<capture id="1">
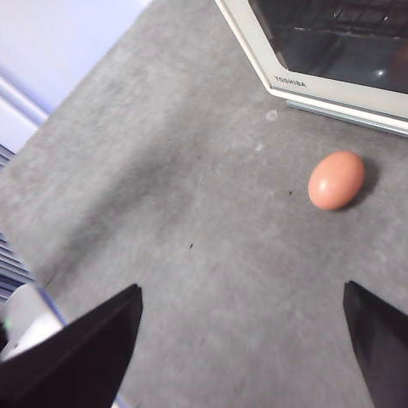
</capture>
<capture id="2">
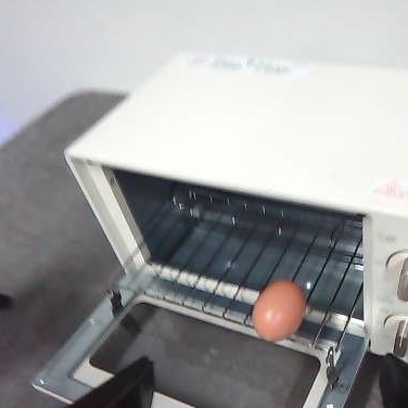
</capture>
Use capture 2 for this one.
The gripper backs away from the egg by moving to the left.
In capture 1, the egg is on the right.
